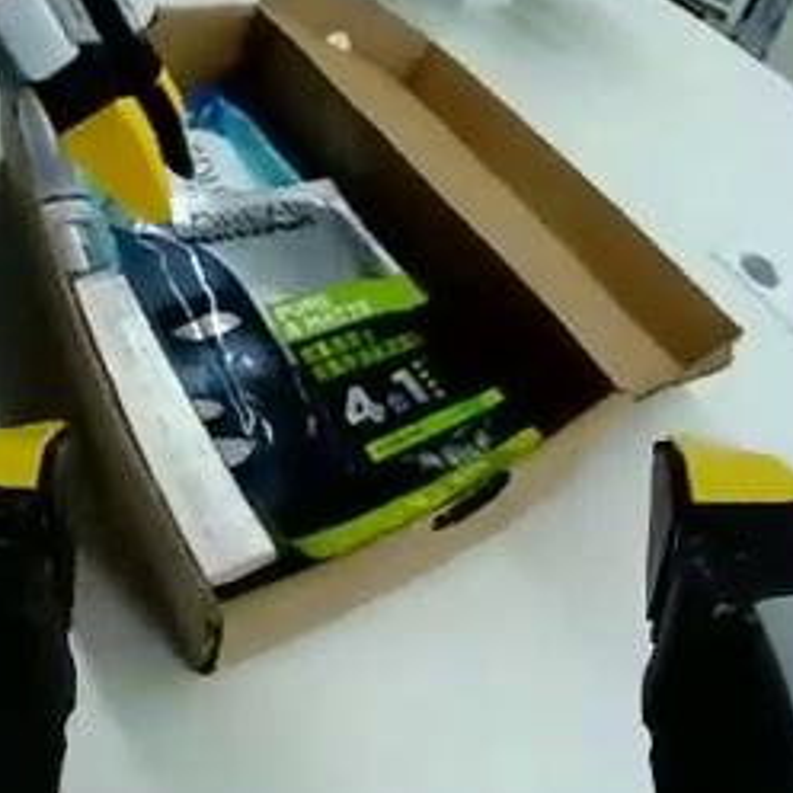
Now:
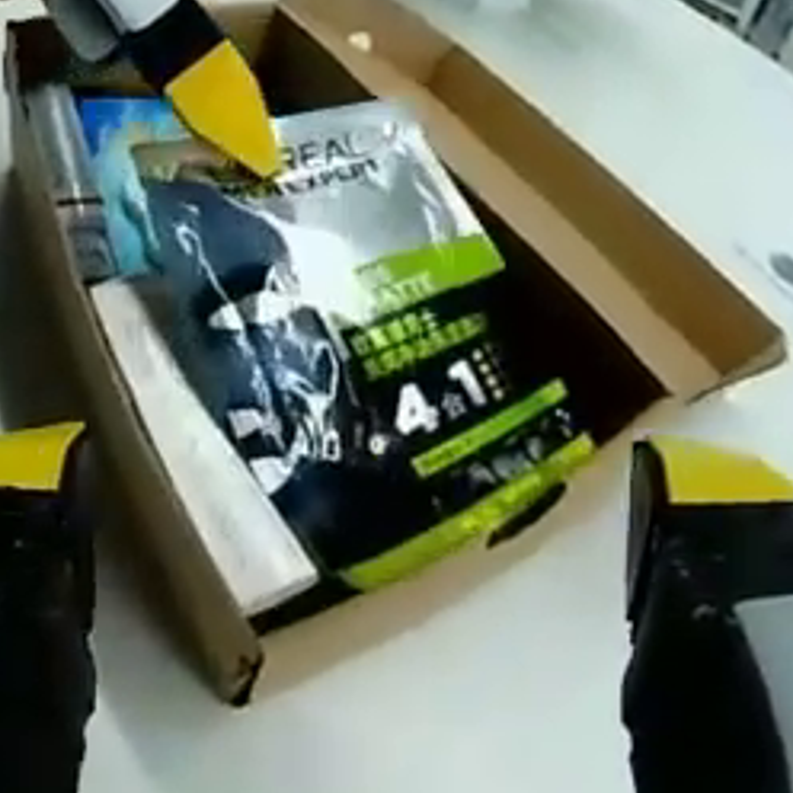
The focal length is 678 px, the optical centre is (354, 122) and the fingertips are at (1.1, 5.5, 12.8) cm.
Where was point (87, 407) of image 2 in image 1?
[72, 391]
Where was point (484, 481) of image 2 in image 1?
[433, 466]
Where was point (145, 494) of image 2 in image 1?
[120, 471]
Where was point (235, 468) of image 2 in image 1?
[204, 448]
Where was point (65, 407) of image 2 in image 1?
[51, 392]
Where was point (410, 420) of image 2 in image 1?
[358, 414]
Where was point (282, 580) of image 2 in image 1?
[245, 554]
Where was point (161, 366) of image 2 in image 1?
[138, 355]
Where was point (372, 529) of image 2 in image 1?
[325, 507]
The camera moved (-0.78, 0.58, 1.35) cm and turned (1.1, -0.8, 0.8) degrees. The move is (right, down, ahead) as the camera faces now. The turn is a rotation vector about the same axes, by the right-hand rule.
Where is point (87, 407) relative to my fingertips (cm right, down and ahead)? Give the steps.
Same point in image 1: (72, 391)
Lens distortion: too large to triangulate
Depth ≈ 22.3 cm
Right of the camera ≈ -9.9 cm
Down from the camera ≈ 10.6 cm
From the fingertips = (right, down, depth) - fingertips = (-9.9, 10.6, 22.3) - (1.1, 5.5, 12.8) = (-11.0, 5.1, 9.5) cm
Would closing now pinch that exact spot? no
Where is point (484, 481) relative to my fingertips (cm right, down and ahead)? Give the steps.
Same point in image 1: (433, 466)
Lens distortion: too large to triangulate
Depth ≈ 18.4 cm
Right of the camera ≈ 4.0 cm
Down from the camera ≈ 11.0 cm
From the fingertips = (right, down, depth) - fingertips = (4.0, 11.0, 18.4) - (1.1, 5.5, 12.8) = (2.9, 5.5, 5.6) cm
Would closing now pinch that exact spot? no
